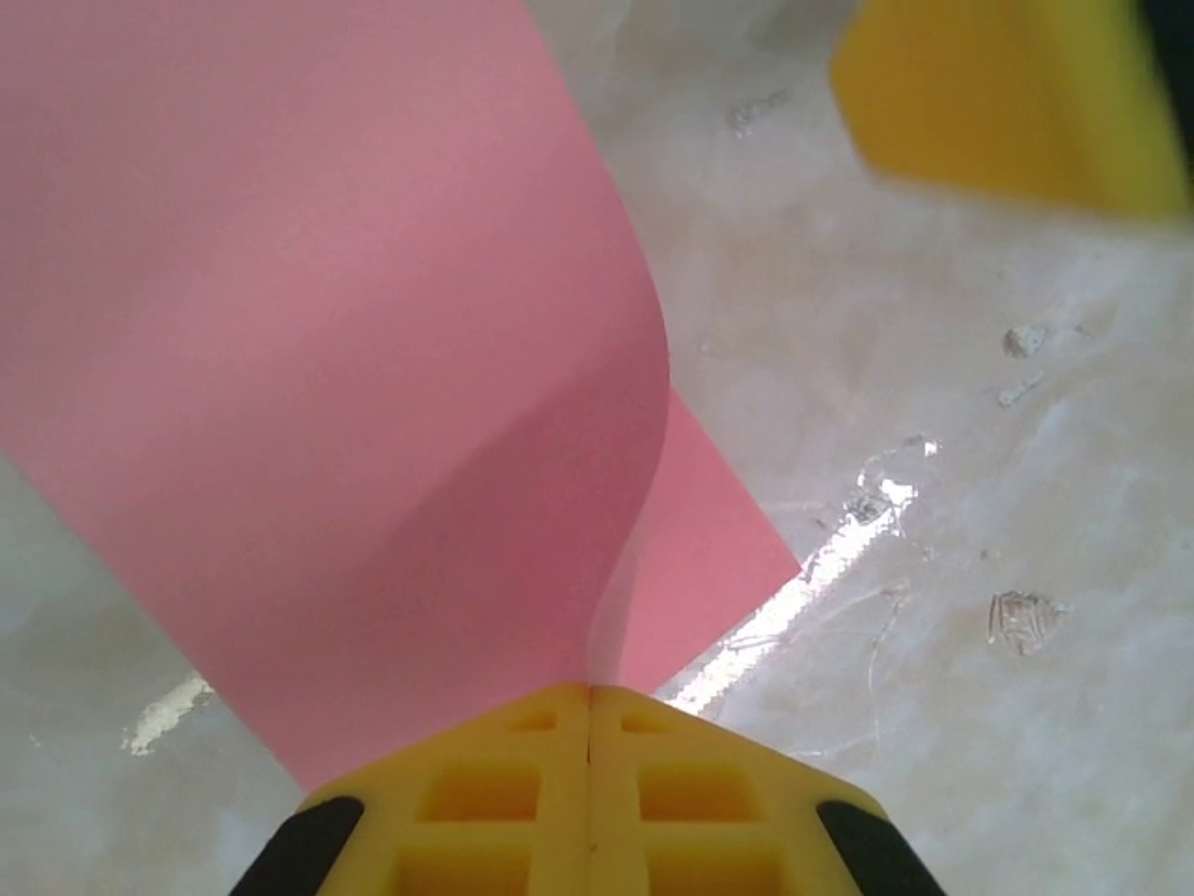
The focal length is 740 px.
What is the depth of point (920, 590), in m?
0.147
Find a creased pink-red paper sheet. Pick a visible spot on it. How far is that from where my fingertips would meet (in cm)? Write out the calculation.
Where the fingertips would meet: pixel (591, 722), depth ≈ 9.4 cm
Creased pink-red paper sheet: pixel (333, 350), depth ≈ 12.7 cm
Ahead = object depth - fingertip depth = 12.7 - 9.4 = 3.3 cm
Right of the fingertips ≈ -4.5 cm
Down from the fingertips ≈ -5.2 cm
Distance = sqrt(ahead^2 + right^2 + down^2) = sqrt(3.3^2 + (-4.5)^2 + (-5.2)^2) = 7.6 cm
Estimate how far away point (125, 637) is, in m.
0.125
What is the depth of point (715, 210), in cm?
13.7
